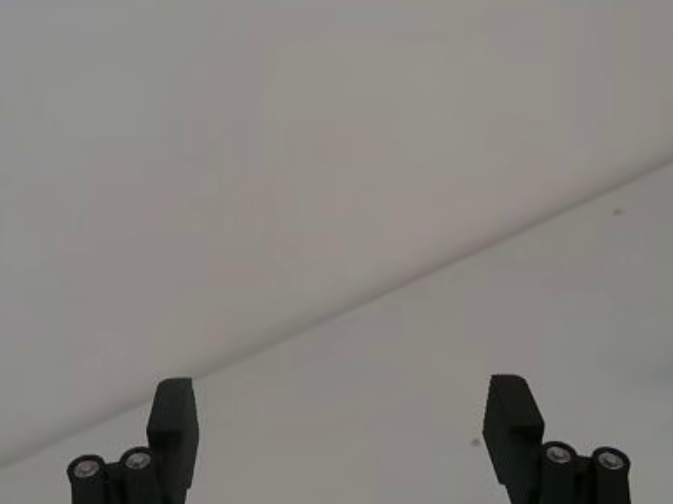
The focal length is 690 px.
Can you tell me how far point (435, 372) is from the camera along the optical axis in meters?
0.416

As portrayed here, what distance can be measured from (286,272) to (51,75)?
0.184 m

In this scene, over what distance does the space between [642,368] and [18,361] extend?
0.344m

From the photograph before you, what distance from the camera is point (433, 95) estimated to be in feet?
1.567

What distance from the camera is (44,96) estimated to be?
34.1cm

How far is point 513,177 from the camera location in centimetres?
54.5

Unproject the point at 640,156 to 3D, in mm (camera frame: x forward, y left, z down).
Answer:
(624, -270, -84)

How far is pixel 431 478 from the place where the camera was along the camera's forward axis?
0.338 m

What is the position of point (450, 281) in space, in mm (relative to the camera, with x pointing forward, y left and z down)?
(509, -84, 23)

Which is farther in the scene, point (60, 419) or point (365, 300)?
point (365, 300)

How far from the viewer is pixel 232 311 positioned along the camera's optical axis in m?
0.437

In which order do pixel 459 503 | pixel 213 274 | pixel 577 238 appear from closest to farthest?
pixel 459 503 → pixel 213 274 → pixel 577 238

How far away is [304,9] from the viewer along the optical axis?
1.332 ft

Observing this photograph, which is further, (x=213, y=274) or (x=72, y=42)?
(x=213, y=274)

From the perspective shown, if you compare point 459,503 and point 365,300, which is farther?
point 365,300

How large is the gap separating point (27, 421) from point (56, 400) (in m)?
0.020

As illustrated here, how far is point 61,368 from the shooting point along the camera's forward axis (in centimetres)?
38.3

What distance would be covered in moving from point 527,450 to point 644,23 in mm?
516

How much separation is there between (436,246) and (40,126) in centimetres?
29.2

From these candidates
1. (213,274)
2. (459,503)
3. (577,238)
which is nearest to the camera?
(459,503)

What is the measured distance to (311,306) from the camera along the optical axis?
0.471 meters

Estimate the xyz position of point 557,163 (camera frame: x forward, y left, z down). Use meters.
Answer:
(0.568, -0.178, -0.071)

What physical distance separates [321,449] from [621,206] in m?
0.339
